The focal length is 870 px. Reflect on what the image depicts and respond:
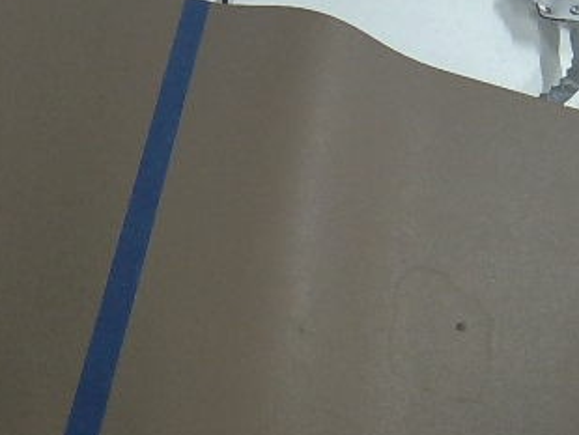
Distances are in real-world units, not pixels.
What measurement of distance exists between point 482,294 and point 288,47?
0.124 metres

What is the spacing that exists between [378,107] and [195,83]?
0.243 ft

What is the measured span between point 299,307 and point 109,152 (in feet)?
0.288

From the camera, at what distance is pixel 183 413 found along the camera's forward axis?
27.3cm

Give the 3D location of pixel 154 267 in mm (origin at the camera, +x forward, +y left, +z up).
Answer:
(294, 46, -17)

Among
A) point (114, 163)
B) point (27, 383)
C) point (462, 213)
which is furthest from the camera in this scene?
point (462, 213)

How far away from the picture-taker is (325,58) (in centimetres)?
35.4

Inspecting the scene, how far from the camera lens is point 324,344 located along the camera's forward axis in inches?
11.67

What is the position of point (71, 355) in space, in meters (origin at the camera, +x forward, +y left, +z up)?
(0.273, 0.069, -0.044)

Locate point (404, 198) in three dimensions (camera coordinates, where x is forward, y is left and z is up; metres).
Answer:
(0.334, -0.044, 0.007)

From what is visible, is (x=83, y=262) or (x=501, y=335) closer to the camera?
(x=83, y=262)

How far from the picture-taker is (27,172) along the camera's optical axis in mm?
299

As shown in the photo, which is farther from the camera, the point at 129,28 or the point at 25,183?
the point at 129,28

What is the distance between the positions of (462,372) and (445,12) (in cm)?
30.0

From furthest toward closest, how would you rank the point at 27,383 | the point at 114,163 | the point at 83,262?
the point at 114,163 > the point at 83,262 > the point at 27,383

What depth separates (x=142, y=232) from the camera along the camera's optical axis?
0.299 m

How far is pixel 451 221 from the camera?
33.4 cm

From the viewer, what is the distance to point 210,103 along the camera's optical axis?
0.332 metres

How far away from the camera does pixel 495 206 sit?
34.3 centimetres

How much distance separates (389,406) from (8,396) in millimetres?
123

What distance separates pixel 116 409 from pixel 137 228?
0.064m

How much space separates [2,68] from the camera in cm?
31.7
